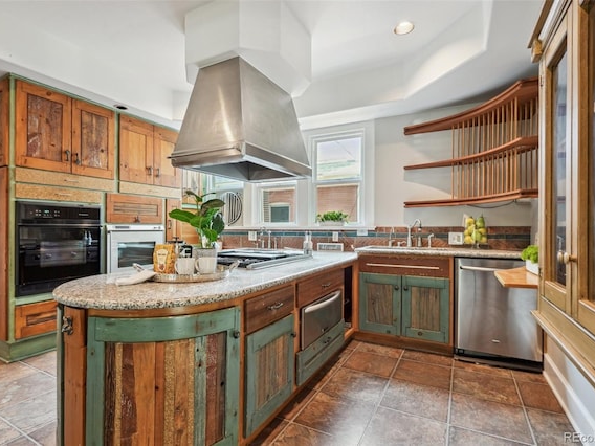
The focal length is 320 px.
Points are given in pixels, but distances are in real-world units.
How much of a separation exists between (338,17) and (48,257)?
3.23m

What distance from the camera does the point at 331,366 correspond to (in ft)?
8.40

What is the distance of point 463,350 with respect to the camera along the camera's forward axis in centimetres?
271

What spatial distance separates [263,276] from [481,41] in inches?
90.5

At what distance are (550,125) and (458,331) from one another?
191 centimetres

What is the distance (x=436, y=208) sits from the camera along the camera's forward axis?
11.2ft

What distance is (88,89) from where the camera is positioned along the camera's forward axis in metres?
2.94

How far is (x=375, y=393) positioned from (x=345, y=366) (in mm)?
426

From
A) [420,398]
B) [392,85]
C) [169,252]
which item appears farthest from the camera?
[392,85]

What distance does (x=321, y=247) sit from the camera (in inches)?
147

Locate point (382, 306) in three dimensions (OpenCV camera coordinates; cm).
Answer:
(80, 78, 297)

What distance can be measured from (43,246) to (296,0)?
9.69 feet

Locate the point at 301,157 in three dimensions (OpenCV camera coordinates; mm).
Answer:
(31, -540, 2615)

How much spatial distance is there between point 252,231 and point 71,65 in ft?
8.18

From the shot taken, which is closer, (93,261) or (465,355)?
(465,355)

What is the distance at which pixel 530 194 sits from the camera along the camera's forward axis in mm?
2503

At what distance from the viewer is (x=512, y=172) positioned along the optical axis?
276 cm

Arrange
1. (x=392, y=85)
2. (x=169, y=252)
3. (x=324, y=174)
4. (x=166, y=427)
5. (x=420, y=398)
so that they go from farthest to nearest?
(x=324, y=174) → (x=392, y=85) → (x=420, y=398) → (x=169, y=252) → (x=166, y=427)

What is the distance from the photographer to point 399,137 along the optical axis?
3585mm

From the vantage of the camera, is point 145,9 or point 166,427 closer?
point 166,427

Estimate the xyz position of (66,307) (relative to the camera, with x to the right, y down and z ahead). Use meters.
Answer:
(-0.94, 0.34, 1.29)

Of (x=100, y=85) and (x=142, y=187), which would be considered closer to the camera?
(x=100, y=85)

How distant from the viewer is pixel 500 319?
254cm
